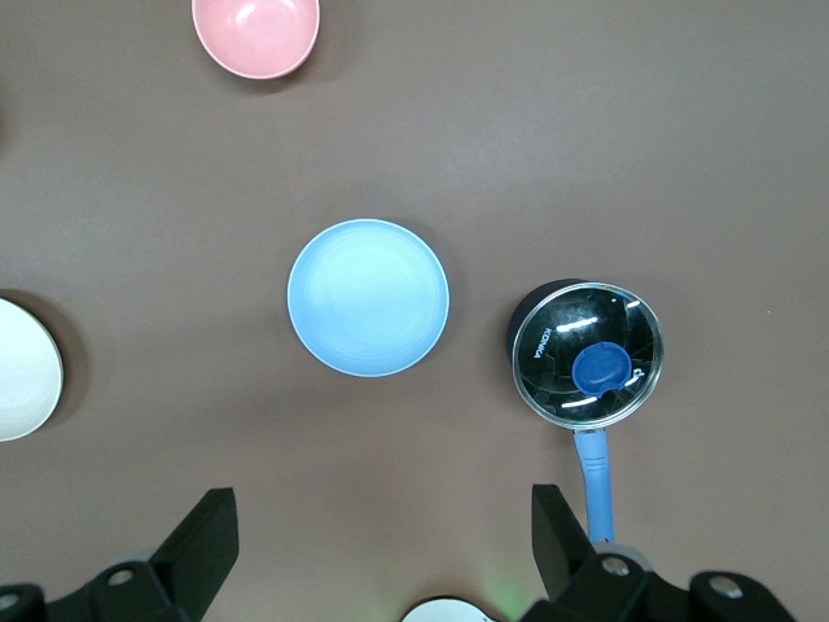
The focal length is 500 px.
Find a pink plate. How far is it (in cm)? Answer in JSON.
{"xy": [261, 39], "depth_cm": 57.4}
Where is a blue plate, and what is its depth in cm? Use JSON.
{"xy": [367, 284], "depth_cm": 64.0}
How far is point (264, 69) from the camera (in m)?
0.573
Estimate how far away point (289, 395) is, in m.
0.672
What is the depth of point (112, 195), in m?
0.625
